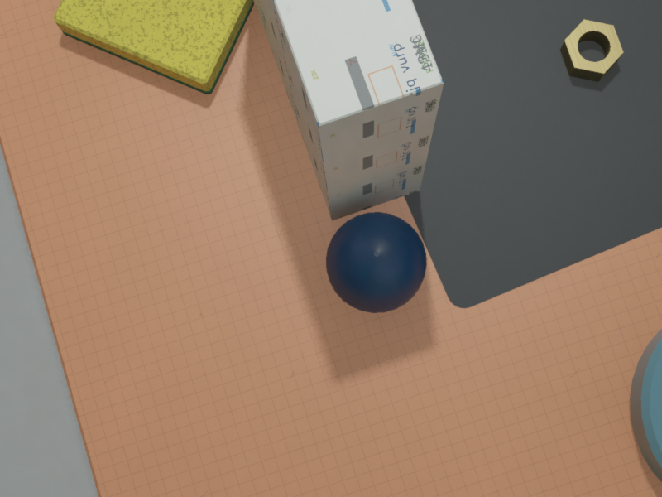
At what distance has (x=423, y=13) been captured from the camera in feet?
2.339

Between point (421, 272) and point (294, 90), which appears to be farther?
point (421, 272)

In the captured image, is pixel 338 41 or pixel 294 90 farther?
pixel 294 90

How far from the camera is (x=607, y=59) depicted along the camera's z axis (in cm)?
68.6

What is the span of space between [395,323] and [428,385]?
43 mm

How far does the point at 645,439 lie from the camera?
2.092 feet

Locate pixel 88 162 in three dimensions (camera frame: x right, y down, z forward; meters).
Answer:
(-0.154, -0.054, 0.702)

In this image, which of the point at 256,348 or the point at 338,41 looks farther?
the point at 256,348

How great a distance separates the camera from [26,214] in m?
0.698

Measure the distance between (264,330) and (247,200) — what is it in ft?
0.272

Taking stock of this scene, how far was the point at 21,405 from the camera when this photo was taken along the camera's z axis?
1.352m

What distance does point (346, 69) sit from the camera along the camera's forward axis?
48.7 centimetres

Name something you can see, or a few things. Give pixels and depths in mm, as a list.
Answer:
- ball (376, 262): 626 mm

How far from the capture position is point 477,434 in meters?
0.666

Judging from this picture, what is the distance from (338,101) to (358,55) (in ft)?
0.075

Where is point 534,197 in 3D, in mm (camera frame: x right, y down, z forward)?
(127, -32, 690)

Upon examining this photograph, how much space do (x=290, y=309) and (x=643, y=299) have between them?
0.712 ft

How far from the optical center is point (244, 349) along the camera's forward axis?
2.228ft
